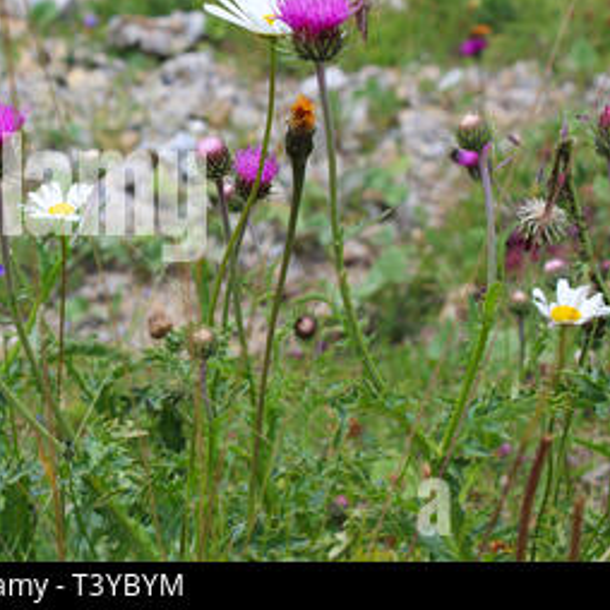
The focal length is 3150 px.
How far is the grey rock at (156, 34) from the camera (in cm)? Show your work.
Edges: (108, 38), (205, 30)
Physical span ≈ 8.5 cm
Span in the image = √((205 − 108)² + (38 − 30)²) = 97 px
Depth = focal length × physical span / span in the image = 3150 × 8.5 / 97 = 276.0 cm
